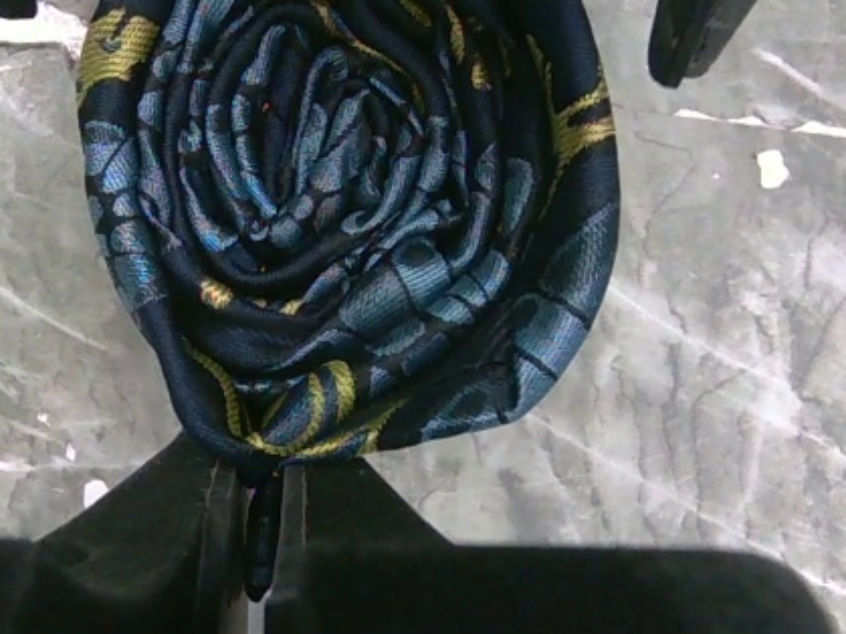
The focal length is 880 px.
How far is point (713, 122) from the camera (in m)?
0.167
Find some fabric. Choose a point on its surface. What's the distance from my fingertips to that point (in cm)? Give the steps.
Where the fingertips would meet: at (274, 399), depth ≈ 14.9 cm
Fabric: at (348, 120), depth ≈ 11.1 cm
Forward = object depth − fingertip depth = 11.1 − 14.9 = -3.8 cm
Right of the fingertips ≈ 1.1 cm
Down from the fingertips ≈ -4.0 cm
Straight-line distance = √(forward² + right² + down²) = √((-3.8)² + 1.1² + (-4.0)²) = 5.6 cm
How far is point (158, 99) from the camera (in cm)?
10.5
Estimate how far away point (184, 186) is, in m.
0.107
